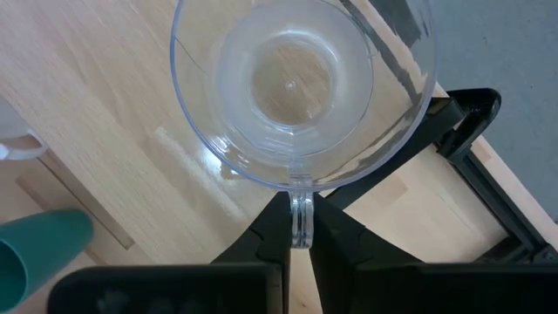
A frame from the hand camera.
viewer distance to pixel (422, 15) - 149 millimeters
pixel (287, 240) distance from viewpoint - 68 millimeters
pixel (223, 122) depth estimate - 163 millimeters
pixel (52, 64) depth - 174 millimeters
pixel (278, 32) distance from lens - 154 millimeters
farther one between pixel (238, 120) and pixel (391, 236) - Pixel (391, 236)
